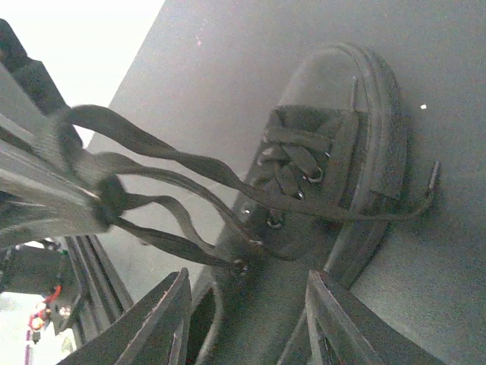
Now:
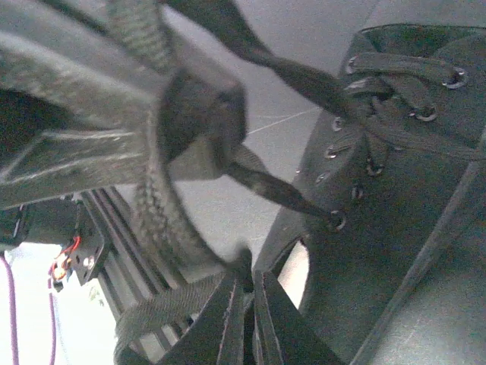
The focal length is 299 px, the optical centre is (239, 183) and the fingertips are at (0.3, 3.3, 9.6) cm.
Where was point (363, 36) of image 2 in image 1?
[274, 113]
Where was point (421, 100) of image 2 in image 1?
[309, 166]
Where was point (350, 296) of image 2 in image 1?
[250, 335]
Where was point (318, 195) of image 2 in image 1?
[224, 247]
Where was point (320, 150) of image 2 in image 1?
[240, 206]
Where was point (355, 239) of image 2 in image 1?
[256, 284]
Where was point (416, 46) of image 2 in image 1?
[307, 122]
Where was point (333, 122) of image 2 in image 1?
[251, 181]
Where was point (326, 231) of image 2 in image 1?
[231, 279]
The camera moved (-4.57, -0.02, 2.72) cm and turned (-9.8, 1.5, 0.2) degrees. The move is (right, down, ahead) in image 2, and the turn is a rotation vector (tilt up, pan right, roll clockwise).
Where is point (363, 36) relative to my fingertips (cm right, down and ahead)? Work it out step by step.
Match in image 1: (274, 113)
Lens distortion: small
Corrected for the turn = (274, 113) rotated by (9.8, -1.5, -0.2) degrees = (267, 56)
Parallax in x = 267 − 363 = -96 px
Pixels from centre = 267 − 239 = 28 px
Depth = (focal length × move right − pixels from centre × move ahead) / parallax = (299 × (-4.57) − 28 × 2.72) / (-96) = (-1366.43 − 76.16) / (-96) = -1442.59 / (-96) = 15.0 cm
Right of the camera = (x − centre x) × depth / focal length = (363 − 239) × 15.0 / 299 = 6.2 cm
Down from the camera = (y − centre y) × depth / focal length = (36 − 183) × 15.0 / 299 = -7.4 cm
Offset = (right, down, depth) − fingertips = (6.2, -7.4, 15.0) − (0.3, 3.3, 9.6) = (5.9, -10.7, 5.4) cm
Between the fingers? no
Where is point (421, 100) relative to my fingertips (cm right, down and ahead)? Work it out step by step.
Match in image 1: (309, 166)
Lens distortion: small
Corrected for the turn = (309, 166) rotated by (9.8, -1.5, -0.2) degrees = (302, 114)
Parallax in x = 302 − 421 = -119 px
Pixels from centre = 302 − 239 = 63 px
Depth = (focal length × move right − pixels from centre × move ahead) / parallax = (299 × (-4.57) − 63 × 2.72) / (-119) = (-1366.43 − 171.36) / (-119) = -1537.79 / (-119) = 12.9 cm
Right of the camera = (x − centre x) × depth / focal length = (421 − 239) × 12.9 / 299 = 7.9 cm
Down from the camera = (y − centre y) × depth / focal length = (100 − 183) × 12.9 / 299 = -3.6 cm
Offset = (right, down, depth) − fingertips = (7.9, -3.6, 12.9) − (0.3, 3.3, 9.6) = (7.6, -6.9, 3.3) cm
Between the fingers? no
